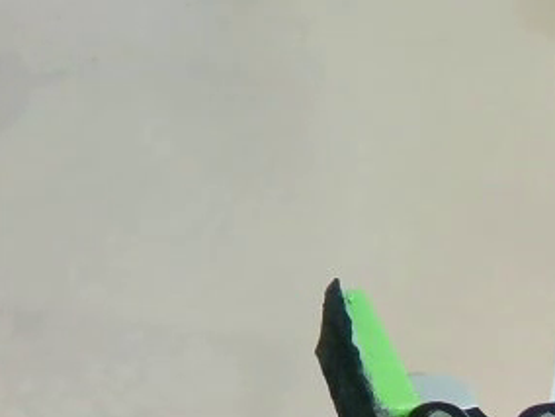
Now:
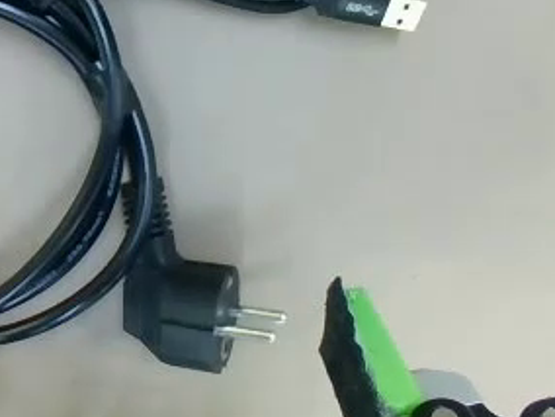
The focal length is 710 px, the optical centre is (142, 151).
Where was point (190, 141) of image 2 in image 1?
out of view
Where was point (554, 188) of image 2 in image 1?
out of view
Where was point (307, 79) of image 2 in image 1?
out of view
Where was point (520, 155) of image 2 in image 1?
out of view
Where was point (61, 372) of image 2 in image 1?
out of view
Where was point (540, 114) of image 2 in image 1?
out of view
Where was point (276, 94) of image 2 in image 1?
out of view
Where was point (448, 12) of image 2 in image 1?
out of view
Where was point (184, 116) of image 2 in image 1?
out of view
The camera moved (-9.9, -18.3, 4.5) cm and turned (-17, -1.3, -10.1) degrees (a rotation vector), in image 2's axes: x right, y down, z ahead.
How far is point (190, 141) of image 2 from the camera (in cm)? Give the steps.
Same point in image 1: out of view, so can't triangulate
Depth by eye ≈ 23.9 cm
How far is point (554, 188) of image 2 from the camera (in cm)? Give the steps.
Same point in image 1: out of view, so can't triangulate
Depth by eye ≈ 23.7 cm
